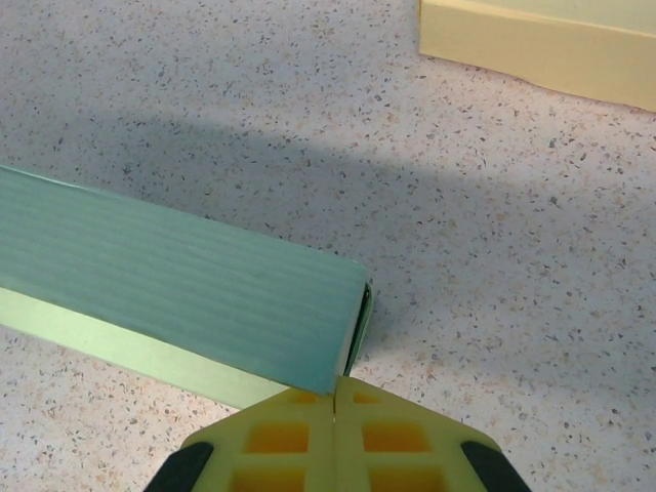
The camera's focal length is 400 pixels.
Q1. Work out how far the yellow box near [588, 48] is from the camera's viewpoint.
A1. 7 in.

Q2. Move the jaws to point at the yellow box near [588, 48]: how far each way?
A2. 5 in right; 3 in up.

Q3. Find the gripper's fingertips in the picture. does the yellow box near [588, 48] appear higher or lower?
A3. Higher.

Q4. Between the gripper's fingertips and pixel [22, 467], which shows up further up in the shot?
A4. The gripper's fingertips.

